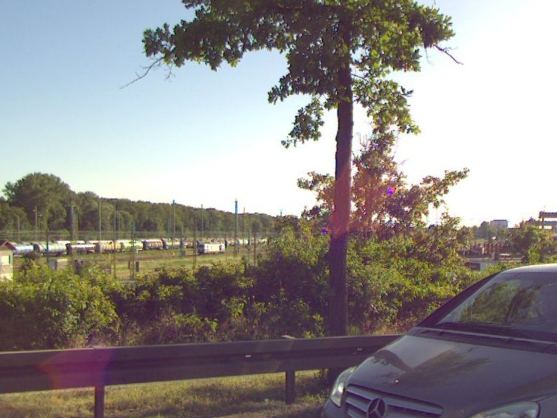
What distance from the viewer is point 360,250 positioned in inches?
551

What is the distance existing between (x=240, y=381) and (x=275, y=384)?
0.41 m

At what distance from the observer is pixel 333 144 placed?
812 cm

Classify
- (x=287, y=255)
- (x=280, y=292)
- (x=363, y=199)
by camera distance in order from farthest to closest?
1. (x=363, y=199)
2. (x=287, y=255)
3. (x=280, y=292)

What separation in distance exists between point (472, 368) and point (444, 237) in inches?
442

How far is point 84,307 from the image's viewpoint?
9983mm

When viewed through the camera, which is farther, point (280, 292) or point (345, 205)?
point (280, 292)

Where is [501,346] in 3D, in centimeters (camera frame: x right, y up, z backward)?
(161, -96, -502)

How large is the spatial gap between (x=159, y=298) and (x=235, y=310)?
49.3 inches

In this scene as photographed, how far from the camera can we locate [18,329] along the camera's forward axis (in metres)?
9.18

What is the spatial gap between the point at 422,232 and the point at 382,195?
1.23m

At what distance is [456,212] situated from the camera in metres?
16.2

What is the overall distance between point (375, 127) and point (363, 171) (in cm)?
226

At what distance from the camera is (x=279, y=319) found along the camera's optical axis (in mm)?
11438

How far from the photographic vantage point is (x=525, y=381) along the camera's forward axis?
14.9 ft

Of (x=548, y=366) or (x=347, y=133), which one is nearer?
(x=548, y=366)

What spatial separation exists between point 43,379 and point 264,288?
7.52 meters

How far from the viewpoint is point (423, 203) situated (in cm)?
1774

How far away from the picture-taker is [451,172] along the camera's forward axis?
1674cm

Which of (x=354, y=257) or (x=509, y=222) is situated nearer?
(x=354, y=257)

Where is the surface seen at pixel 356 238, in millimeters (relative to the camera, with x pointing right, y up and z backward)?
(1605, -596, -14247)

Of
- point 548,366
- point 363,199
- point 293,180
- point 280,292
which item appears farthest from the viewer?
point 293,180

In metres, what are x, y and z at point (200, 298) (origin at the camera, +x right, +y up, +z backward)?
(-1.29, -1.41, -11.25)
